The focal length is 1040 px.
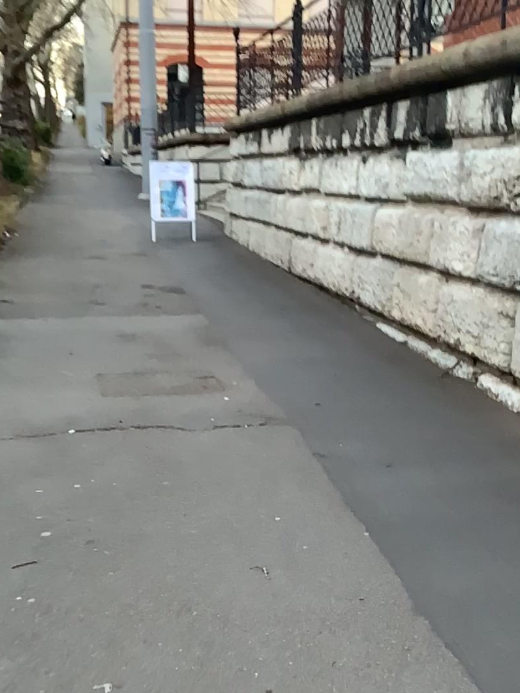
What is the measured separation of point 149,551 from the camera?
381 cm

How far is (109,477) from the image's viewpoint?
4.57 meters

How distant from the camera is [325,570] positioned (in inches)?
143

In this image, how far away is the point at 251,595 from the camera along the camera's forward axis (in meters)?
3.44

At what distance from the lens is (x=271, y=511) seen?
13.8ft

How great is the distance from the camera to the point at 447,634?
3.15 meters
